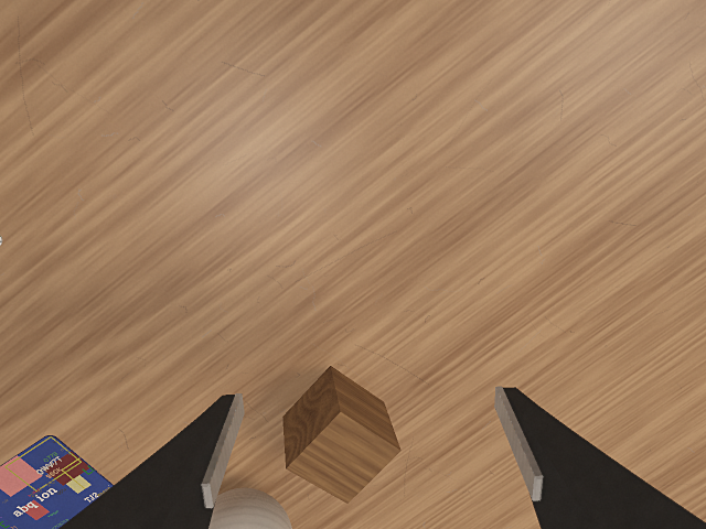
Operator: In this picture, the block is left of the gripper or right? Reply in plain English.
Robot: My answer: left.
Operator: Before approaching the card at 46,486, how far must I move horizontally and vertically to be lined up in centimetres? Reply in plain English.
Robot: Correction is 12.8 centimeters left and 7.0 centimeters down.
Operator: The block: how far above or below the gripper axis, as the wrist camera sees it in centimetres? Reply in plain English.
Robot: A correction of 3.6 centimeters down.
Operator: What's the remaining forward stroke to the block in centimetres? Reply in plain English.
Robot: Around 3.0 centimeters to go.
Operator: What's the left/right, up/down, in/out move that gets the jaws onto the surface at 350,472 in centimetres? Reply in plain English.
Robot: The surface at 350,472 is 0.6 centimeters left, 5.3 centimeters down and 3.2 centimeters forward.
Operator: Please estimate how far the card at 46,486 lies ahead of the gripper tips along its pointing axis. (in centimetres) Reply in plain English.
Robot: Approx. 4.1 centimeters.
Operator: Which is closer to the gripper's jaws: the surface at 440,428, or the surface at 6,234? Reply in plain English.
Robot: The surface at 440,428 is the closer one.
